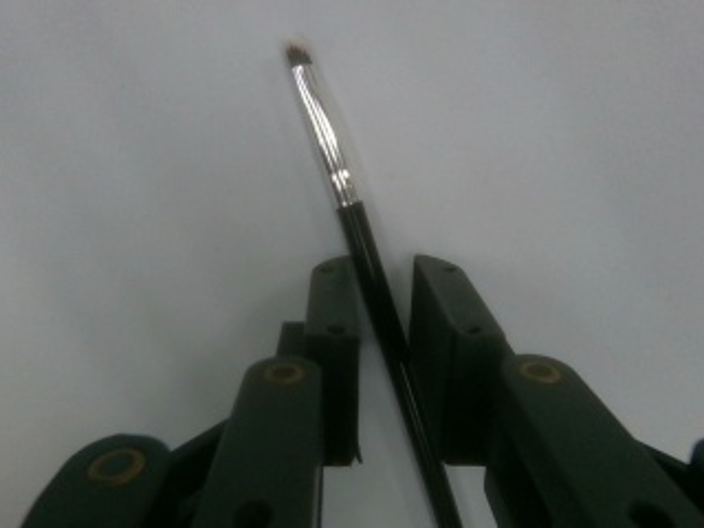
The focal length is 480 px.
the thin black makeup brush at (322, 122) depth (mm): 105
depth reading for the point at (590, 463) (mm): 51
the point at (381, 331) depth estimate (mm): 97
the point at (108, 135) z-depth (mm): 105
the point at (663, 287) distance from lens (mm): 113
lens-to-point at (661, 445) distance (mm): 119
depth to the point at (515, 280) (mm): 112
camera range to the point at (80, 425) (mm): 115
